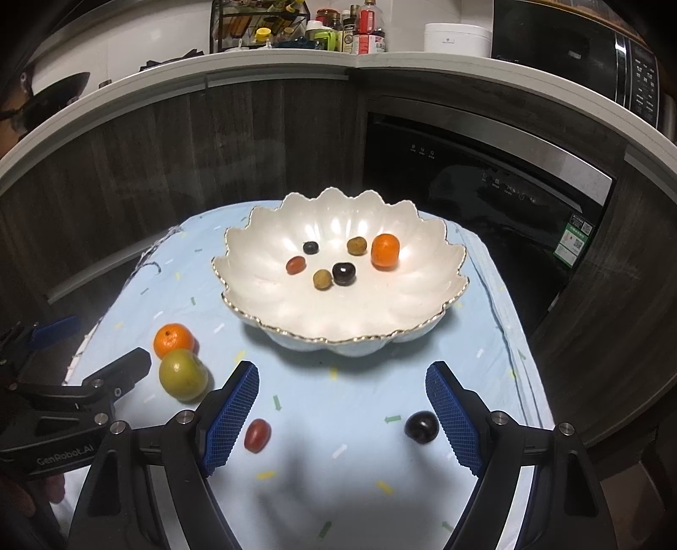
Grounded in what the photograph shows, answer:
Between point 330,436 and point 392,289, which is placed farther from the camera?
point 392,289

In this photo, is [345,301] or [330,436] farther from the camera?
[345,301]

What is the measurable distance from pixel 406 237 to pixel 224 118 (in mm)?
466

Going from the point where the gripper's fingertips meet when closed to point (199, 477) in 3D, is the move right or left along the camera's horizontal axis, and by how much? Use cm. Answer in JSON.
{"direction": "left", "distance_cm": 3.7}

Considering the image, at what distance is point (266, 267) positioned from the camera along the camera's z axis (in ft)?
1.087

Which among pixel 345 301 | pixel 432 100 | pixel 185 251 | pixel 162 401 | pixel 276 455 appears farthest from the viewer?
pixel 432 100

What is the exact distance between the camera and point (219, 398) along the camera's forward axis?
8.1 centimetres

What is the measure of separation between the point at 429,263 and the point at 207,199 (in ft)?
1.705

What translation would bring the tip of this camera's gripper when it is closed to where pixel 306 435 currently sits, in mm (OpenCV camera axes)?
(-29, 82, 65)

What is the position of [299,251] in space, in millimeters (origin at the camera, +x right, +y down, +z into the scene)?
(-57, -59, 367)

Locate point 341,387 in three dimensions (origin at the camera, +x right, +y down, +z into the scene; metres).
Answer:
(0.002, 0.087, 0.229)

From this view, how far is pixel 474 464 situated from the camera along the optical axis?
60 millimetres

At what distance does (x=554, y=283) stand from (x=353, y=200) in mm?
385

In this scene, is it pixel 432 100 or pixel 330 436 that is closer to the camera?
pixel 330 436

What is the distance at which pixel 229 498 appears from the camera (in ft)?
0.474

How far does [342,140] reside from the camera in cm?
63.6

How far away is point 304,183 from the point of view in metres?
0.664

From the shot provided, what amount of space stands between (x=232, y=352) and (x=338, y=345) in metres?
0.126

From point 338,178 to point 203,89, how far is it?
1.494 ft

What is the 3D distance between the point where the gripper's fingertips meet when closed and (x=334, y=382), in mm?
114

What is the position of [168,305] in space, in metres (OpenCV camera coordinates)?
(-0.224, 0.017, 0.290)

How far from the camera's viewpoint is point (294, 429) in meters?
0.197

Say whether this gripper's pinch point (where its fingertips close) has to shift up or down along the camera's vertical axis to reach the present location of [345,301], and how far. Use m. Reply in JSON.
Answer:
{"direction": "up", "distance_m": 0.026}

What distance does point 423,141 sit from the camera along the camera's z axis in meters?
0.476

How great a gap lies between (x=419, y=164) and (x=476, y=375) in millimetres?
476

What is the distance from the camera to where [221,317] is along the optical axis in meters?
0.284

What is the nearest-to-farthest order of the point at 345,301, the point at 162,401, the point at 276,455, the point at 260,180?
1. the point at 276,455
2. the point at 162,401
3. the point at 345,301
4. the point at 260,180
